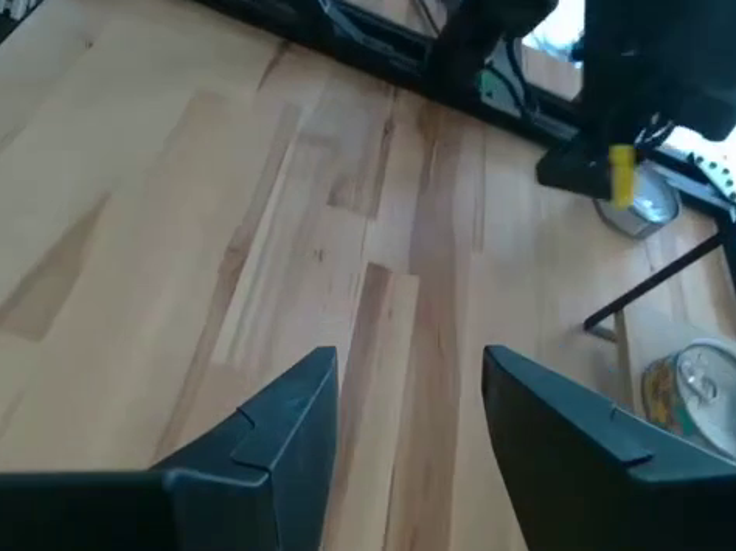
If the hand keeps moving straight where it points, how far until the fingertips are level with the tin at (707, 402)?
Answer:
The tin at (707, 402) is 194 millimeters ahead.
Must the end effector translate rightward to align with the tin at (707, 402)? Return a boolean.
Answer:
True
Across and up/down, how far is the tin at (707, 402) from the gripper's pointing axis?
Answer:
Go 218 millimeters right and 142 millimeters down.
